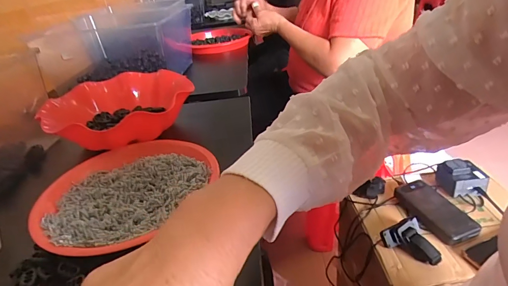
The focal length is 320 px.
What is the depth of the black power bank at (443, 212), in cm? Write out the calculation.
Edges: (401, 185), (469, 239)
True size ~ 17.4 cm
Size in the image = sqrt((469 - 401)**2 + (239 - 185)**2) = 87 px
Distance = focal length * true size / size in the image = 320 * 17.4 / 87 = 64.0 cm
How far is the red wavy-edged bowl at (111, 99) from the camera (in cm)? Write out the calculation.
Edges: (40, 126), (193, 91)
True size ~ 26.4 cm
Size in the image = sqrt((193 - 40)**2 + (126 - 91)**2) = 157 px
Distance = focal length * true size / size in the image = 320 * 26.4 / 157 = 53.8 cm
